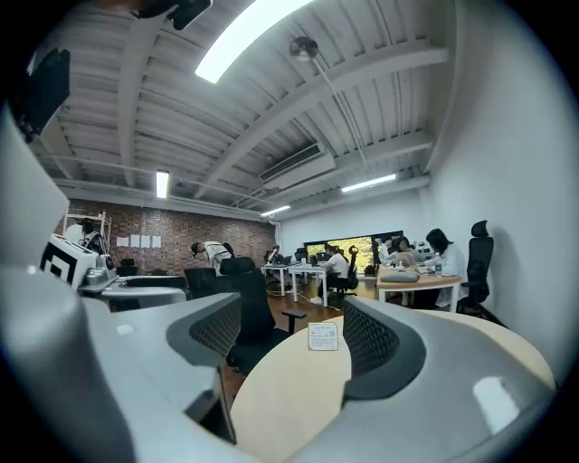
[request] Would the spot at x=254, y=242 be more than 9 meters from the camera in this shot? Yes or no?
[reply] no
[request] What's the depth to the spot at x=312, y=223?
[reply] The depth is 4.88 meters.
[request] Find the distance between the spot at x=182, y=181 and the camera.
[reply] About 2.67 meters from the camera.
[request] Would you say the spot at x=355, y=279 lies more than 0.9 meters from where the camera is? Yes or no?
[reply] yes
[request] Depth to the spot at x=400, y=143, please.
[reply] 1.74 meters, roughly.
